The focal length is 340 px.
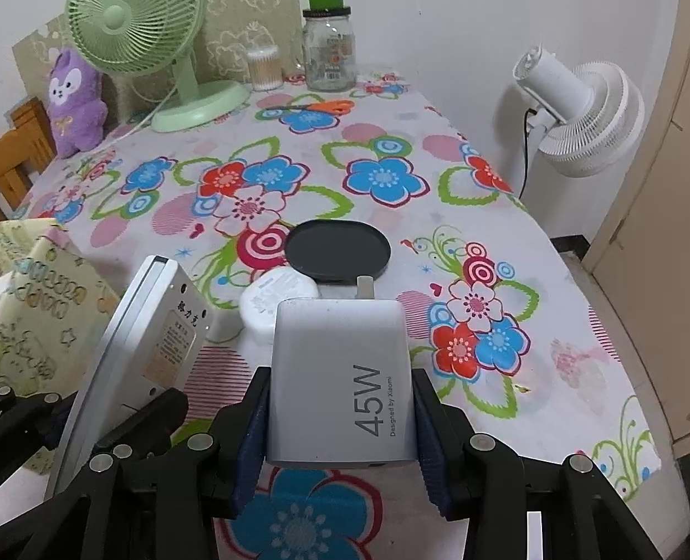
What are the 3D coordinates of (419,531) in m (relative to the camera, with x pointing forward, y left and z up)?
(0.139, -0.039, -0.130)

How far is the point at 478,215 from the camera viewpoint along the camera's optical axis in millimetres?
287

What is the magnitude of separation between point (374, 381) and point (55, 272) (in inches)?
8.22

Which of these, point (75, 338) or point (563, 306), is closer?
point (75, 338)

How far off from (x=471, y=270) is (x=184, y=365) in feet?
0.672

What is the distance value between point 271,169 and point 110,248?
18.9cm

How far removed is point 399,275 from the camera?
24.6 centimetres

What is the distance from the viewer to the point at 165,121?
446mm

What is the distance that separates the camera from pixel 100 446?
0.082m

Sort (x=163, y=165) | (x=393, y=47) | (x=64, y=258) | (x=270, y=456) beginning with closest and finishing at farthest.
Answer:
(x=270, y=456) → (x=64, y=258) → (x=163, y=165) → (x=393, y=47)

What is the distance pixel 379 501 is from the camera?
5.97 inches

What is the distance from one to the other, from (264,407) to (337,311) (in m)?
0.041

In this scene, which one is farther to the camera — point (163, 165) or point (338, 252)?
point (163, 165)

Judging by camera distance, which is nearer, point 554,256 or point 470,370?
point 470,370

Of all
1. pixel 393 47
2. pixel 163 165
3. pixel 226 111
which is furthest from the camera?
pixel 393 47

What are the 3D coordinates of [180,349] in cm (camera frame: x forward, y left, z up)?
(13.3, 7.1, -3.0)

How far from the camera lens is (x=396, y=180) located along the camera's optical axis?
321 mm

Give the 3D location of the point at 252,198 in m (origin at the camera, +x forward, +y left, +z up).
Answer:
(0.314, 0.089, 0.079)

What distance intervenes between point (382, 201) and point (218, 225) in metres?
0.150

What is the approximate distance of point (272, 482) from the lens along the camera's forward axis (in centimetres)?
16.0

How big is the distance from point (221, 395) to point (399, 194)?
0.747 ft

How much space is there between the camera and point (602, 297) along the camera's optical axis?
1.101 m

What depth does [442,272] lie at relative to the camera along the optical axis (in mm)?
247
